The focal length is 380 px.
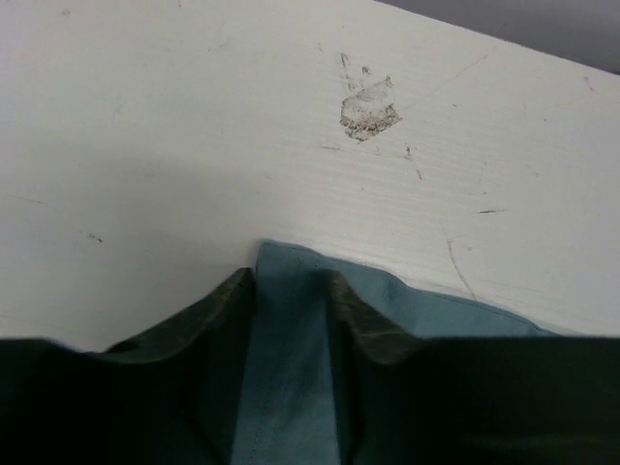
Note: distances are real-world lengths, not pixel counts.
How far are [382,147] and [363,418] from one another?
0.12 metres

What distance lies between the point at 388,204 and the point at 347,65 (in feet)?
0.21

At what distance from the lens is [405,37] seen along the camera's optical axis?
169 mm

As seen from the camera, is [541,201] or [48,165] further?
[541,201]

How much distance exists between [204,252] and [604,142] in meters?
0.19

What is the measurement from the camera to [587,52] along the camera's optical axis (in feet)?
0.61

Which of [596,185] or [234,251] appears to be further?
[596,185]

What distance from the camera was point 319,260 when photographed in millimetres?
153

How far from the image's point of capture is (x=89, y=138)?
0.15m

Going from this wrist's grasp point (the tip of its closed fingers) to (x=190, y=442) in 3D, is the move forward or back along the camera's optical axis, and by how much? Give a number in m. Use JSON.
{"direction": "back", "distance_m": 0.073}

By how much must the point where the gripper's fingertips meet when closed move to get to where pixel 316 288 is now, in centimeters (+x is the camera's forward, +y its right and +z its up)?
(0.0, 1.1, -0.4)

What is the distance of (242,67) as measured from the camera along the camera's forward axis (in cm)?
15.7

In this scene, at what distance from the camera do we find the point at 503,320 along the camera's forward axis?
0.16 meters

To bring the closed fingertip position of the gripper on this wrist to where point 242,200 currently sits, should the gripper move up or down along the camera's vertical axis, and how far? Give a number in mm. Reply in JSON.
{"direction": "up", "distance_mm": 31}

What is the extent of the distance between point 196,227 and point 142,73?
0.07 metres

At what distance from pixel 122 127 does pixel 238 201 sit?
54 millimetres

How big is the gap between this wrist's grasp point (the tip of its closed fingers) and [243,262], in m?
0.02

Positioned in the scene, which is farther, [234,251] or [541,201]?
[541,201]

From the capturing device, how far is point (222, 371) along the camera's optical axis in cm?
10.0

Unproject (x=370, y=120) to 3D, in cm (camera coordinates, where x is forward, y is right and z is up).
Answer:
(16.4, 2.9, 5.0)

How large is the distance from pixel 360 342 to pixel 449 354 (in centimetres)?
4.5

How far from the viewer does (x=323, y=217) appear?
15.8cm

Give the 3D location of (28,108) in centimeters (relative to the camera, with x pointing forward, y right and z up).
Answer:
(14.4, -10.5, 4.9)

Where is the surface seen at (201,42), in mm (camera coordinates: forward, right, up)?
(155, -41, 80)

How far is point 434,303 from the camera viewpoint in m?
0.16
